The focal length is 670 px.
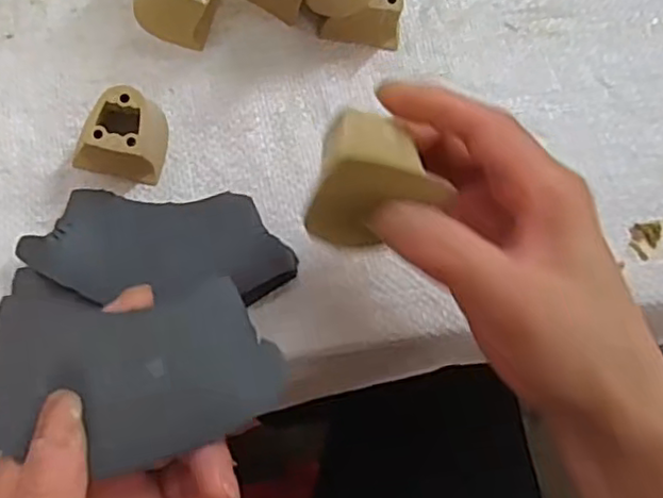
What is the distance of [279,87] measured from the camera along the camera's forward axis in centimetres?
35.3

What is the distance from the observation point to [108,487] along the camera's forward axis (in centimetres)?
24.5

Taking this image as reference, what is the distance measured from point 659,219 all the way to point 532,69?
0.320 feet

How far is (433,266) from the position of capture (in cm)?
24.1

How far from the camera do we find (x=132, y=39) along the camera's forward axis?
1.114 ft

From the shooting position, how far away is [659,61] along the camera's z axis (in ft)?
1.35

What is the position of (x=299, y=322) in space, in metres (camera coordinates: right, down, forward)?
(-0.018, 0.033, 0.332)

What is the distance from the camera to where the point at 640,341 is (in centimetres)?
25.5

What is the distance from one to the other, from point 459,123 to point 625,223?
168 millimetres

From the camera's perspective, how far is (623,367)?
250mm

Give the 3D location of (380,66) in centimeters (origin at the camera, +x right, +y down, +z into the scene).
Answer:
(2.5, -10.1, 36.9)

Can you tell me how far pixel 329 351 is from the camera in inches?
13.18

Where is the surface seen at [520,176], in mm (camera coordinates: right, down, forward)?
(61, -27, 247)

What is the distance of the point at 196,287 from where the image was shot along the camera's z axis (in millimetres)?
233
